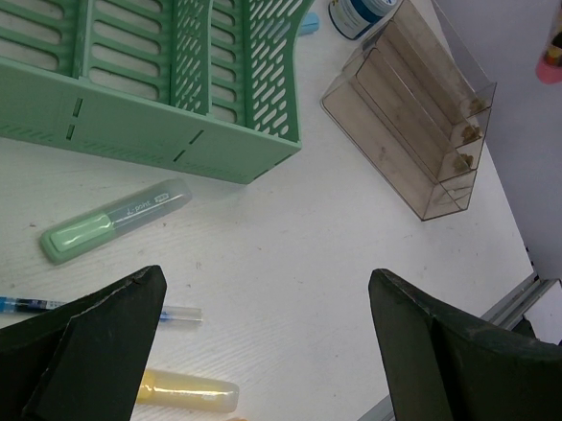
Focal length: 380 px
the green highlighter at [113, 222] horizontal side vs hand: left
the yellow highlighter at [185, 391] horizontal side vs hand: left
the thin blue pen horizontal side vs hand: left
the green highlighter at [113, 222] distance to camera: 11.0 inches
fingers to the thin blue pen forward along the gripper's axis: 1.4 inches
